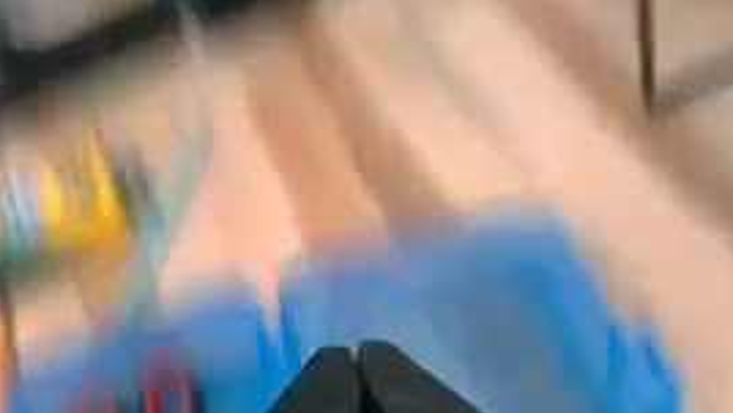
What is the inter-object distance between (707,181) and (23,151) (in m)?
0.452

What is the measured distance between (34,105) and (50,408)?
315mm

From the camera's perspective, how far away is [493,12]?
59.8cm

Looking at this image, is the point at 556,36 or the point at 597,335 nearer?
the point at 597,335

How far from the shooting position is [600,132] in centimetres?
49.6

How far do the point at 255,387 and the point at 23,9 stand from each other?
0.479 m

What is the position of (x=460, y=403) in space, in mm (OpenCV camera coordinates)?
(9, 19, 88)

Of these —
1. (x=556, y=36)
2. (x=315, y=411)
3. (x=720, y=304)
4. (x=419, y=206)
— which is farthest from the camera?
(x=556, y=36)

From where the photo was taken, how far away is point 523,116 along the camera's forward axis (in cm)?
52.0

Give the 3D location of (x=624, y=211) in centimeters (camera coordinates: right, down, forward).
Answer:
(12.4, 0.3, 45.3)

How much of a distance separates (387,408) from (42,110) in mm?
637

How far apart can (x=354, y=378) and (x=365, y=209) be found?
16.06 inches

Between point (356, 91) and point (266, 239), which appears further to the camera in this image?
point (356, 91)

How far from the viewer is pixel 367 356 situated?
10.2cm

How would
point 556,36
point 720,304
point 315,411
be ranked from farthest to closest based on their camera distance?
point 556,36
point 720,304
point 315,411

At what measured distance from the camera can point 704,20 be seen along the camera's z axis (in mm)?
536

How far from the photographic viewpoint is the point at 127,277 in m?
0.510

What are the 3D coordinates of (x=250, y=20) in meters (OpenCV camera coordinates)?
(-0.089, -0.140, 0.673)

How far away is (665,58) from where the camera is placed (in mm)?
523

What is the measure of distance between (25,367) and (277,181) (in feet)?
0.594

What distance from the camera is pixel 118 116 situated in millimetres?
631

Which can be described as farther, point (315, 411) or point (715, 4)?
point (715, 4)

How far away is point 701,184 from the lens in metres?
0.453
